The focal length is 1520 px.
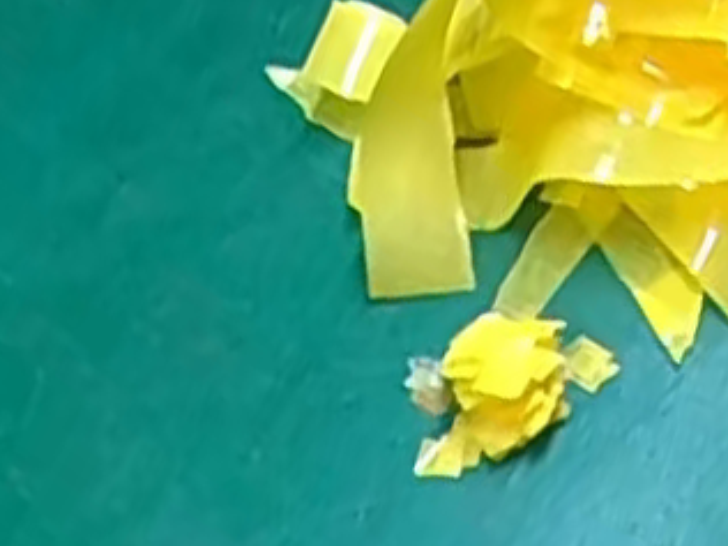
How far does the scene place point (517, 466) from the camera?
1.210 ft

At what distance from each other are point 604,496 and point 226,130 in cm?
15.9

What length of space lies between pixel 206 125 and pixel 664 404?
160 millimetres

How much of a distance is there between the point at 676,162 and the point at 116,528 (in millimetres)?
166

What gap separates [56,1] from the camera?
19.28 inches

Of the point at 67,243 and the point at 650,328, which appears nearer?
the point at 650,328

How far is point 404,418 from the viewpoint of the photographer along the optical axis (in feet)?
1.244

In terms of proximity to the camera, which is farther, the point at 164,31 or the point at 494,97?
the point at 164,31

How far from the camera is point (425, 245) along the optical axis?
0.400m

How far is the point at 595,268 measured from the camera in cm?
40.4

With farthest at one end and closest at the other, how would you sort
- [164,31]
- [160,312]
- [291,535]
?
[164,31], [160,312], [291,535]

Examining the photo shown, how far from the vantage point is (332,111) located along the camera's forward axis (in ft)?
1.436

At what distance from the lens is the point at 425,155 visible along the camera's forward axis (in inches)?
16.03

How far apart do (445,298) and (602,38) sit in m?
0.078

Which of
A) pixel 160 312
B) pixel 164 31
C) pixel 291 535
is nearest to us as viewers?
pixel 291 535

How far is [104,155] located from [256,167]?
1.79 inches

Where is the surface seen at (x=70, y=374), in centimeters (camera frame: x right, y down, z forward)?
(-7.6, 2.6, 40.0)

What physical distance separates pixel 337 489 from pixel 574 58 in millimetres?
125

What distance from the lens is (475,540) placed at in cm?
35.6

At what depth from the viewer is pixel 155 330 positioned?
40.4 cm

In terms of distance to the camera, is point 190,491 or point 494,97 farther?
point 494,97

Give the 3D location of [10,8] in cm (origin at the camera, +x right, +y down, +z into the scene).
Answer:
(-10.9, -8.2, 49.1)

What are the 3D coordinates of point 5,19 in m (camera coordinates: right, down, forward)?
(-0.110, -0.077, 0.488)
